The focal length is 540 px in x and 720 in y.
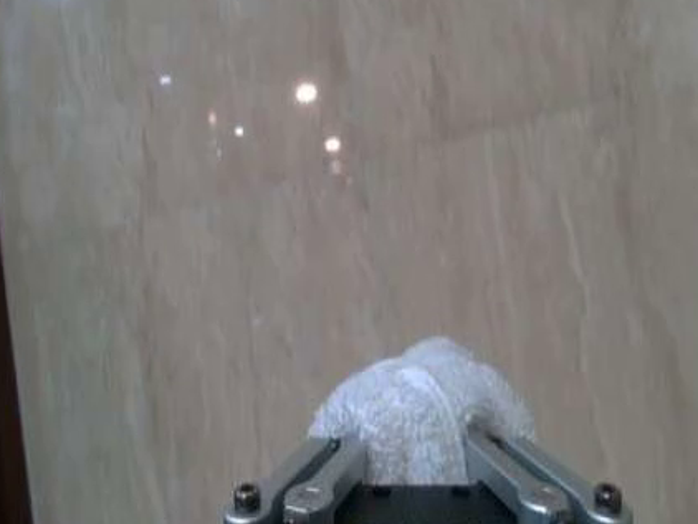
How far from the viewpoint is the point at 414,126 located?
35.3 centimetres

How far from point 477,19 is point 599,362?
0.187 m

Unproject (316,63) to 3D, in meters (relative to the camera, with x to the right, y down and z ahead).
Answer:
(-0.021, -0.100, 0.359)

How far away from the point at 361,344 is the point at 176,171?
0.149 m

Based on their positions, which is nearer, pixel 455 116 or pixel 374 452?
pixel 374 452

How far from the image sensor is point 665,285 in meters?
0.336

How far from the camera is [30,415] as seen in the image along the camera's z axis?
0.360 metres

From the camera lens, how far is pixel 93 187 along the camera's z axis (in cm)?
36.5

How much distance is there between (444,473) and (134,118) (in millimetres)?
291

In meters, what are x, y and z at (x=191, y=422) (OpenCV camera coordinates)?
(-0.101, 0.077, 0.354)

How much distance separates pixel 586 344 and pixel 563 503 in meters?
0.233

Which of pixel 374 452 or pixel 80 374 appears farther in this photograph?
pixel 80 374

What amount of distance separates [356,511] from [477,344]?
8.60 inches

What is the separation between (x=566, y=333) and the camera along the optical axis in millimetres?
340

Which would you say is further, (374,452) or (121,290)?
(121,290)

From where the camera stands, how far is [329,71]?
358mm

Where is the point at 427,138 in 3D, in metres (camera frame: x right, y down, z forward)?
(0.052, -0.062, 0.352)

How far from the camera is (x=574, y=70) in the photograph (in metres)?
0.346

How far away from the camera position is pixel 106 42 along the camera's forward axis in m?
0.370

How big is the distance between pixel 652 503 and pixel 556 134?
187mm

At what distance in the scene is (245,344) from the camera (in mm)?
354
